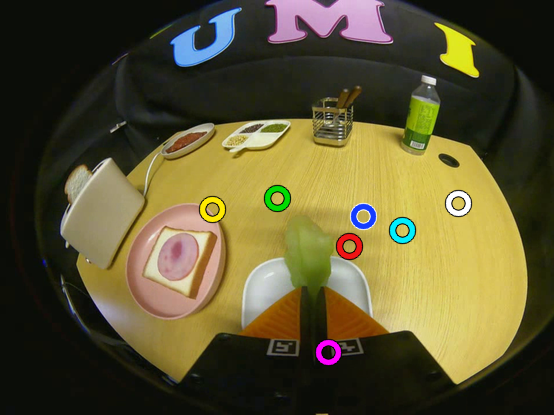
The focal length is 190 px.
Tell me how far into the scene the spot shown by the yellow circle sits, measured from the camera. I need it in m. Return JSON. {"estimate_m": 0.324}
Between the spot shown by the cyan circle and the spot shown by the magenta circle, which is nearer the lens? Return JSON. {"estimate": "spot shown by the magenta circle"}
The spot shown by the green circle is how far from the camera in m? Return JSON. {"estimate_m": 0.305}
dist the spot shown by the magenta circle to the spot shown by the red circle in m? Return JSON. {"estimate_m": 0.178}
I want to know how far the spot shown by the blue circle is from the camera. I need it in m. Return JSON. {"estimate_m": 0.245}
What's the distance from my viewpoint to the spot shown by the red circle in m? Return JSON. {"estimate_m": 0.218}
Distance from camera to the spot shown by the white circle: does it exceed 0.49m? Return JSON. {"estimate": false}
